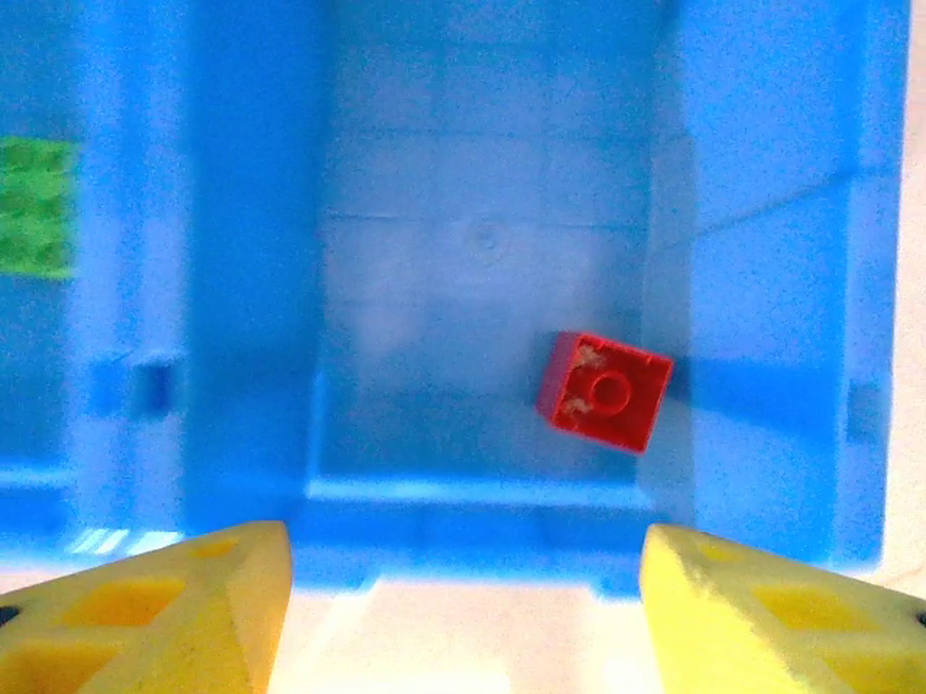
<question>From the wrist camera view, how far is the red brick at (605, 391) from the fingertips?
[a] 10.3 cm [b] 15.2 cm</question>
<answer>a</answer>
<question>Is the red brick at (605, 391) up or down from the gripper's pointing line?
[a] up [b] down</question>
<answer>b</answer>
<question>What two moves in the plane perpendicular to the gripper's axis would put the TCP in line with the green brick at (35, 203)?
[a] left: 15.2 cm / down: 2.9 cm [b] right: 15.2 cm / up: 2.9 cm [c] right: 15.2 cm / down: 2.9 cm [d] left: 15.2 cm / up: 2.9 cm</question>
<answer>d</answer>
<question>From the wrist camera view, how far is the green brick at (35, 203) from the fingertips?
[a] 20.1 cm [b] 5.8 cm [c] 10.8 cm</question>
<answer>a</answer>
